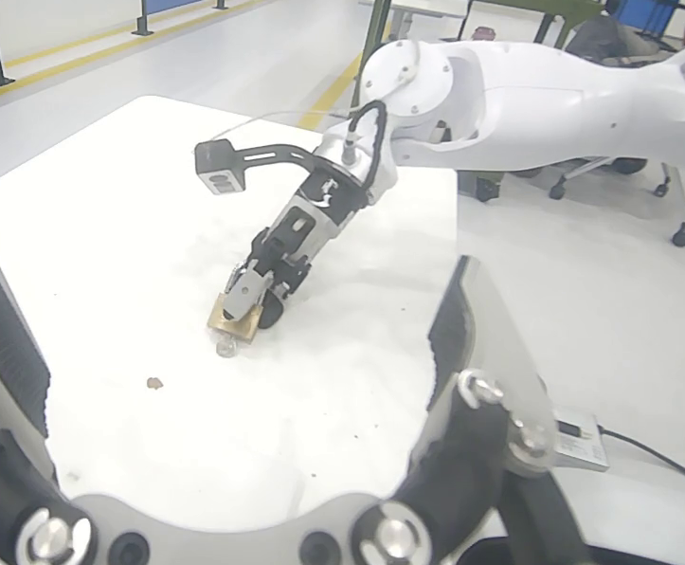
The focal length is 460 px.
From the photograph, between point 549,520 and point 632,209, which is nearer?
point 549,520

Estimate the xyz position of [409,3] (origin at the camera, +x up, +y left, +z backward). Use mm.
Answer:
(1246, -314, -2001)

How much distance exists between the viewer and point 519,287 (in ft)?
5.325

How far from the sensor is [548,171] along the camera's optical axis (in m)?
2.335

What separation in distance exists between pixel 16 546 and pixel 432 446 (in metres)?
0.068

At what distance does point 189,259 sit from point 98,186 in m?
0.193

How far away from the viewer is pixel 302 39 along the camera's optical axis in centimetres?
371.6

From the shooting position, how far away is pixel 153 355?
0.380m

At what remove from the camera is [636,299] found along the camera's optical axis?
1744mm

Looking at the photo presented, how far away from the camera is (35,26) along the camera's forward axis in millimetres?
2184

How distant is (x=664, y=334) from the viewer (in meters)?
1.629

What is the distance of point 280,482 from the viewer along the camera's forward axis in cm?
33.3

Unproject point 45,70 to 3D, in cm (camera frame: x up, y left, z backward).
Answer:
(125.8, 174.0, -228.1)

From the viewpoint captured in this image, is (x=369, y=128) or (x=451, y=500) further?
(x=369, y=128)

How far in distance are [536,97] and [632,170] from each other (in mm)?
2418

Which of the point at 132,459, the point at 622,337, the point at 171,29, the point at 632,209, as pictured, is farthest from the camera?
the point at 171,29

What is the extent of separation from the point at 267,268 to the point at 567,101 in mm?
281

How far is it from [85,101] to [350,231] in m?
2.219

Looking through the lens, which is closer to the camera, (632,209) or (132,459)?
(132,459)

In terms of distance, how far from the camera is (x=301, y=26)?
13.215ft

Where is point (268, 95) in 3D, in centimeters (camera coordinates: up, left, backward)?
(114.8, 43.7, -266.9)

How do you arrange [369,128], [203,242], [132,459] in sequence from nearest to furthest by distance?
[132,459], [369,128], [203,242]

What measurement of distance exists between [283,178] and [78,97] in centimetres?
214.1
